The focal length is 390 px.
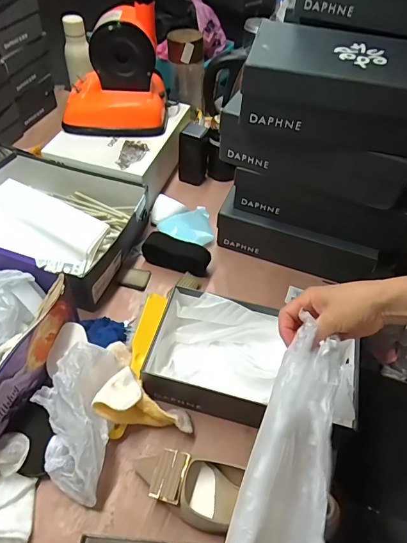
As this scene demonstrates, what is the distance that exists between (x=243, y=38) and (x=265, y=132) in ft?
2.163

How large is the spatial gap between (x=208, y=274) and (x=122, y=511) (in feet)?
1.379

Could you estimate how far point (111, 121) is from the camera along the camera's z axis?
82.4 centimetres

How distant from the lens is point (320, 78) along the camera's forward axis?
492 millimetres

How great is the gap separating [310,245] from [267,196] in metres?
0.120

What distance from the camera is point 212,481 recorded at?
520 millimetres

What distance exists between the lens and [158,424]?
0.561m

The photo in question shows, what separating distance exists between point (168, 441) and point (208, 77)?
79.7 cm

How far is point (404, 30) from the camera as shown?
22.68 inches

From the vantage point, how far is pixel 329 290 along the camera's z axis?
439mm

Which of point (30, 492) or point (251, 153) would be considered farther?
point (251, 153)

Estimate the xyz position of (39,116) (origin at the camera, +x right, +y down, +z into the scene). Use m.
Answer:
(-0.424, -0.402, 1.018)

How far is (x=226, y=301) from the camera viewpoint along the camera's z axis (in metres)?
0.611

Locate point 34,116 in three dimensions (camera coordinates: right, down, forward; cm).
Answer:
(-43.3, -39.6, 100.7)

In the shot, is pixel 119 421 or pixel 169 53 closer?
pixel 119 421

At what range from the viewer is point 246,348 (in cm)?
64.4

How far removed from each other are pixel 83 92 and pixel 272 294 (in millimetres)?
564

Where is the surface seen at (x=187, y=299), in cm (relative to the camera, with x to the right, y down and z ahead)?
(-2.5, 4.5, 64.2)

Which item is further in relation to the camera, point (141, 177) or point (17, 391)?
point (141, 177)

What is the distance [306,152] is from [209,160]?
350mm

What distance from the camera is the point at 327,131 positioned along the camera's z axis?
550 millimetres

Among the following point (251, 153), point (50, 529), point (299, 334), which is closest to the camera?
point (299, 334)

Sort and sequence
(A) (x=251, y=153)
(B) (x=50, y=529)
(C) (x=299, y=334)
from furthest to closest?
(A) (x=251, y=153), (B) (x=50, y=529), (C) (x=299, y=334)
